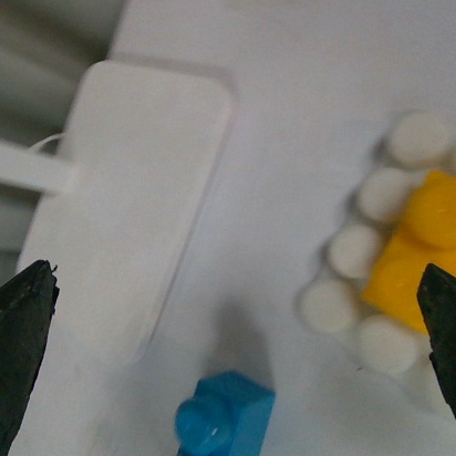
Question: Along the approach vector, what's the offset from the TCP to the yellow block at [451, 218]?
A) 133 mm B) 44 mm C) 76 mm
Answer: C) 76 mm

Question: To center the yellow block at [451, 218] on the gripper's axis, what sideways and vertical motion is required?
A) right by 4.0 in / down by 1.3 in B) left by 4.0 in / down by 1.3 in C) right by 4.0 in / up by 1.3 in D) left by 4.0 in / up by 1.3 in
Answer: A) right by 4.0 in / down by 1.3 in

